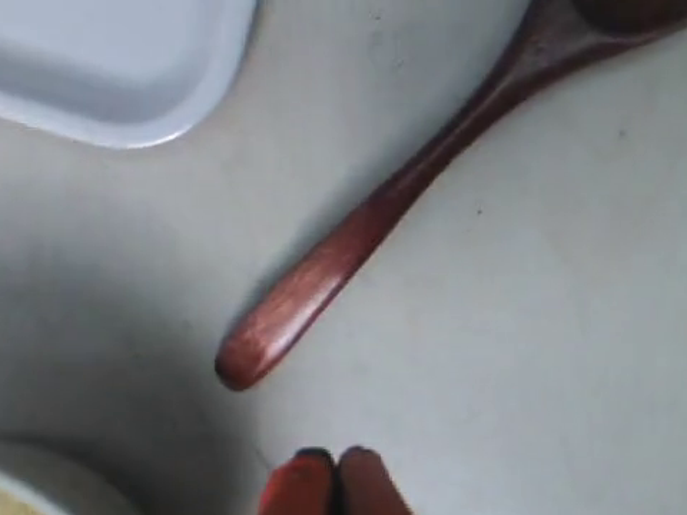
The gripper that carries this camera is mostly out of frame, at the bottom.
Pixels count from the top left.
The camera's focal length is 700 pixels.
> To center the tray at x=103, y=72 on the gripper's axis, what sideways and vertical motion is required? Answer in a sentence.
Lining up the fingers on the tray means moving them 0.062 m left and 0.065 m up.
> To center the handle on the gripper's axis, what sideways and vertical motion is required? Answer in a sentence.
Lining up the fingers on the handle means moving them 0.051 m right and 0.072 m up.
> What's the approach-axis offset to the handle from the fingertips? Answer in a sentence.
The approach-axis offset between the TCP and the handle is 0.077 m.
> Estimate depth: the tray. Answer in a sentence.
The picture puts the tray at a depth of 0.186 m.
